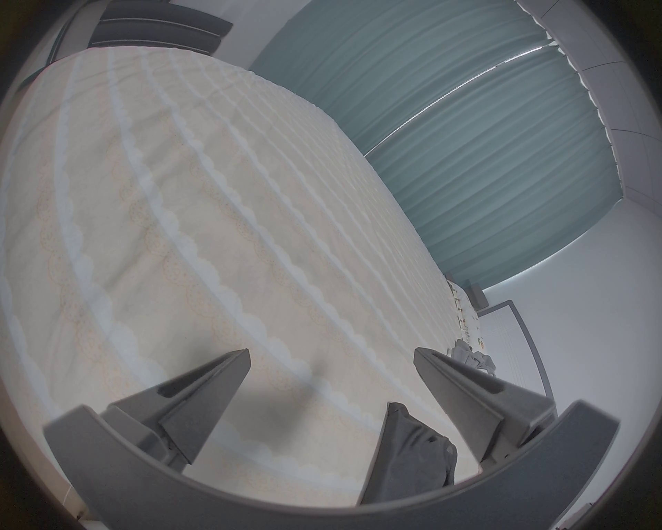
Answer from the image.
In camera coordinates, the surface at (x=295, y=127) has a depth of 409 millimeters.
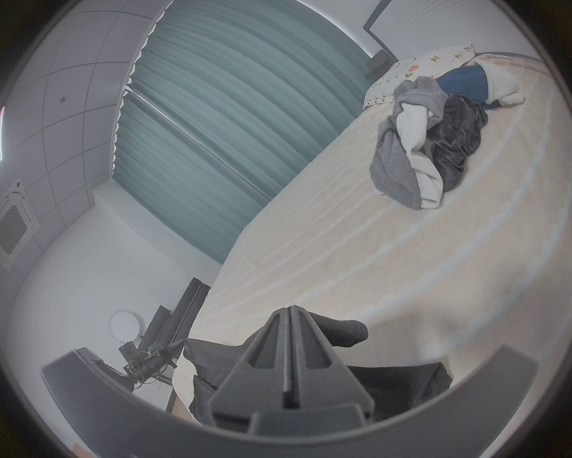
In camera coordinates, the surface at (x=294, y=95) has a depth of 1084 millimeters.
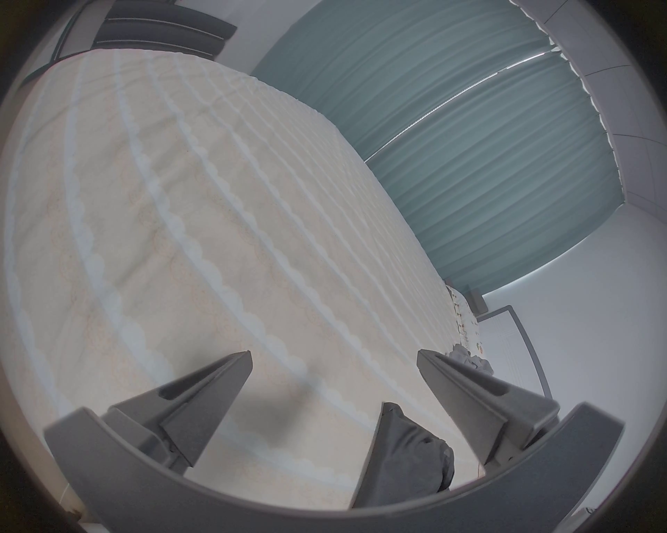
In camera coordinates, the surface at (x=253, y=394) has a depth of 115 millimeters.
